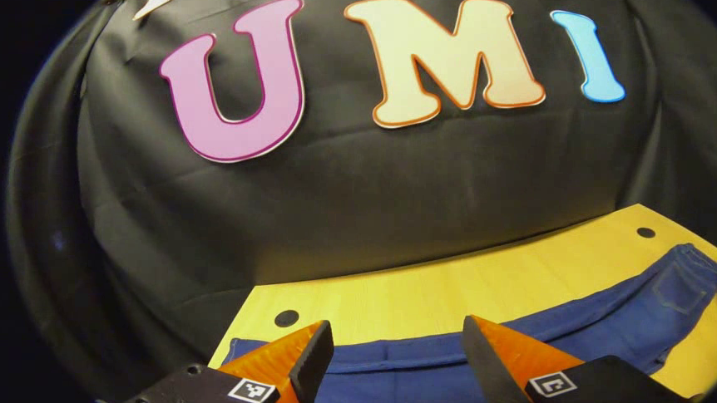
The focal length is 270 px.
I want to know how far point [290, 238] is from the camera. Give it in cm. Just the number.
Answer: 52.3
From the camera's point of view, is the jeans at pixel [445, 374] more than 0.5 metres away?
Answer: no
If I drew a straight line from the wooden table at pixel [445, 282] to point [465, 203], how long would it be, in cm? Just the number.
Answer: 17.8
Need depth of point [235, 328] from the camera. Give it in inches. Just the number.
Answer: 18.5
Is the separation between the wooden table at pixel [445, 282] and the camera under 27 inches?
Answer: yes
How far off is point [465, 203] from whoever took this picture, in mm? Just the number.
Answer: 475
